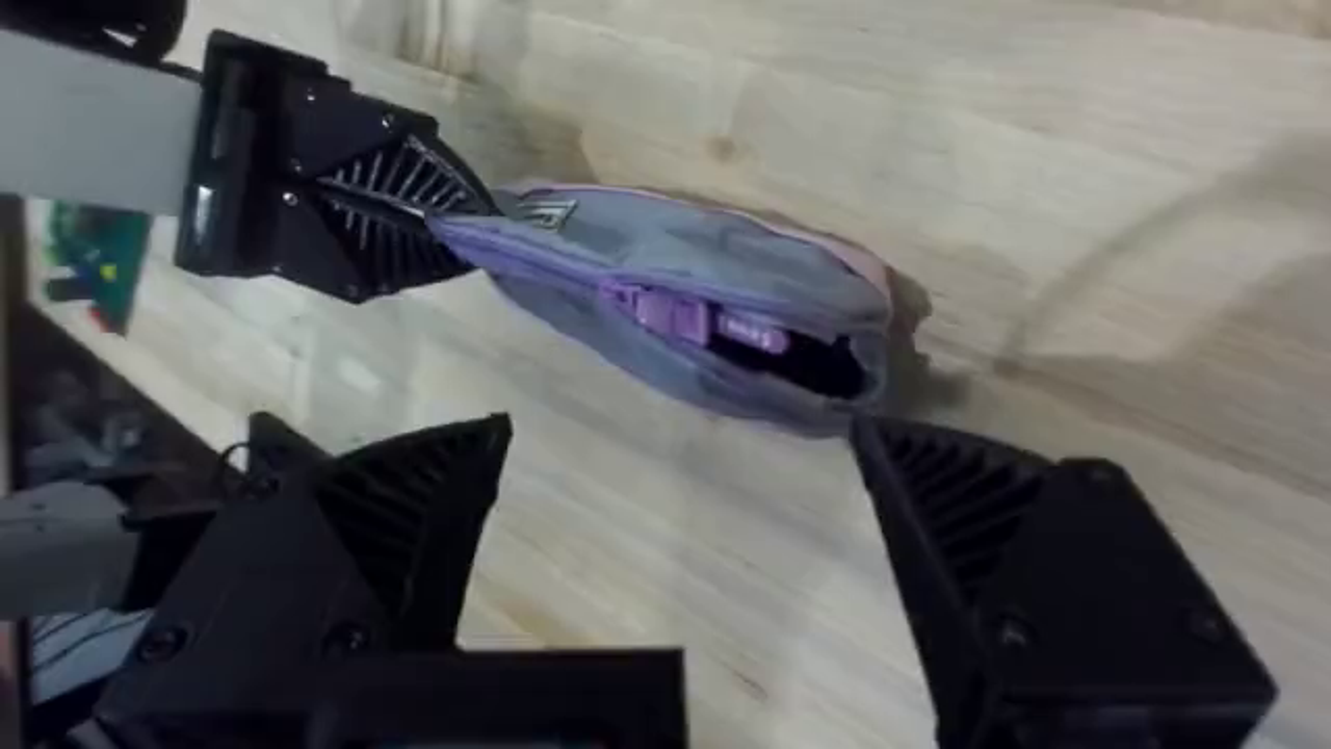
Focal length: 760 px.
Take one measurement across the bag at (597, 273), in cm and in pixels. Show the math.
Real size ≈ 20.3 cm
Endpoints: (429, 224), (890, 360)
Apparent size = √((890 - 429)² + (360 - 224)²) = 481 px
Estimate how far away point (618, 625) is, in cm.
43.8
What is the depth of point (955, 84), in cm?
29.9
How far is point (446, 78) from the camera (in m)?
0.444
